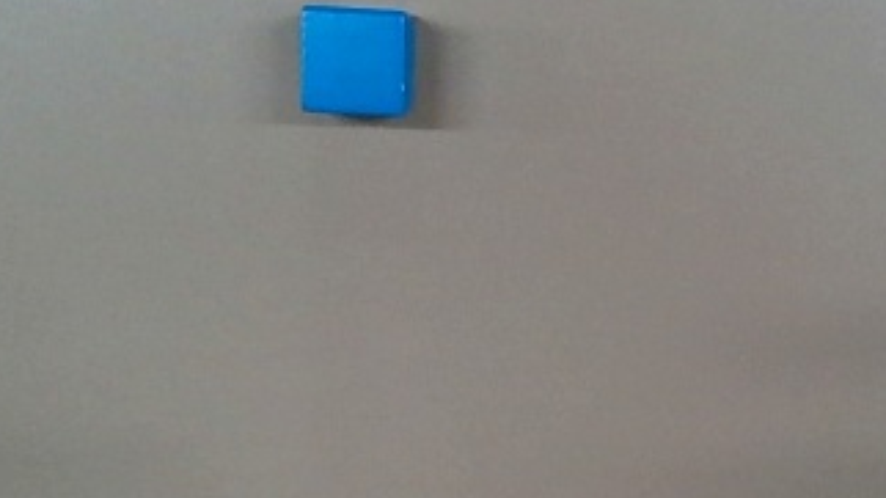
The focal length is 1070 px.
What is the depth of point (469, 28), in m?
0.55
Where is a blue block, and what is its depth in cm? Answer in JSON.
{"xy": [356, 48], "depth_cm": 50.0}
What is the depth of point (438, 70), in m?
0.56
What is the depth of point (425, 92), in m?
0.56
